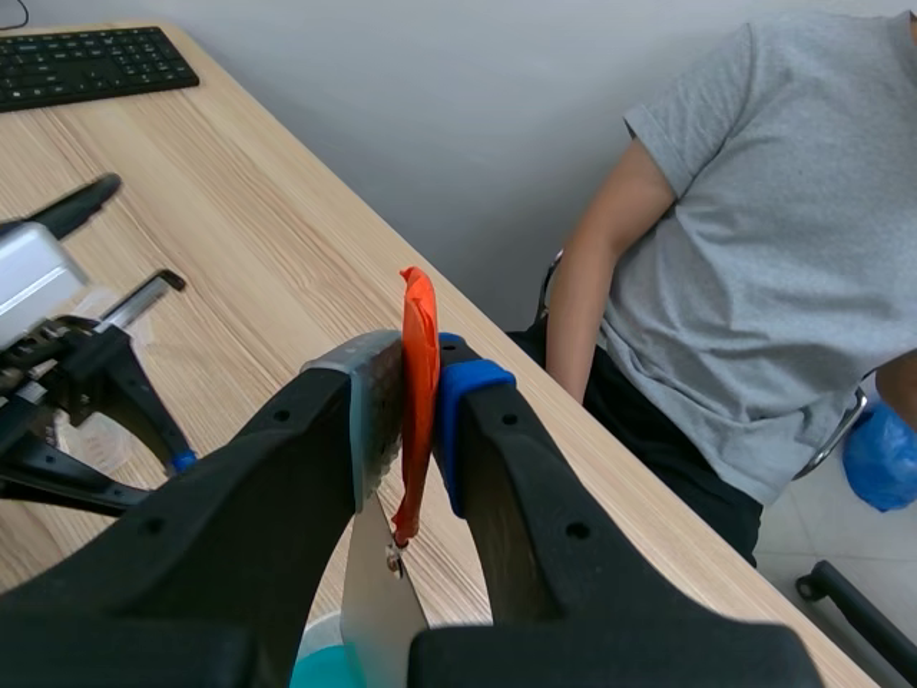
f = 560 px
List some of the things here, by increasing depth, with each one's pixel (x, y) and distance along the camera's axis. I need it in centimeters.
- black keyboard: [36, 70], 60.8 cm
- chair: [824, 581], 128.8 cm
- blue plastic bag: [880, 452], 153.4 cm

